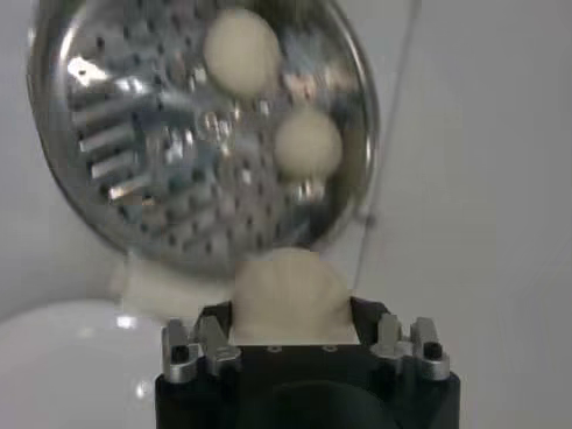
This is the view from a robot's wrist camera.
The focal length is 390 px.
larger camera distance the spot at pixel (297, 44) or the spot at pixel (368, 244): the spot at pixel (368, 244)
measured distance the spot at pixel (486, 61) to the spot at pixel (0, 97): 628 mm
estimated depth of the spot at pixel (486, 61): 559 mm
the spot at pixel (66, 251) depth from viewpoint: 435 mm
